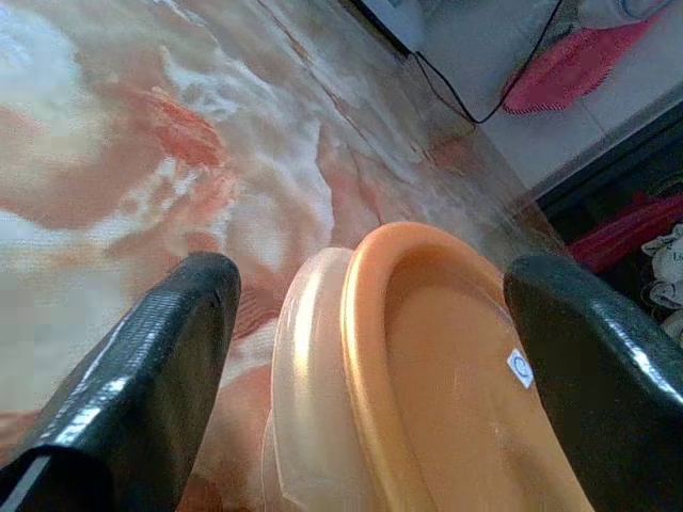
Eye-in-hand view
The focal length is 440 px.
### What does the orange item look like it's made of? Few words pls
Smooth, shiny plastic

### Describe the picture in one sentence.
Two dark gripper fingers are on either side of an orange plastic lid-like item and a translucent one, over a marble-patterned surface.

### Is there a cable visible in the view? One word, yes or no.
Yes

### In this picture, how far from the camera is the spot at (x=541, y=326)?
Around 0.087 m

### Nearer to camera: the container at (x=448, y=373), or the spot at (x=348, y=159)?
The container at (x=448, y=373)

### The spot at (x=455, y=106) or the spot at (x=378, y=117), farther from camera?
The spot at (x=455, y=106)

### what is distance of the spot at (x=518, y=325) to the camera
Around 0.099 m

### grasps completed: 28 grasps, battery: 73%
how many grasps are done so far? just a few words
28 grasps

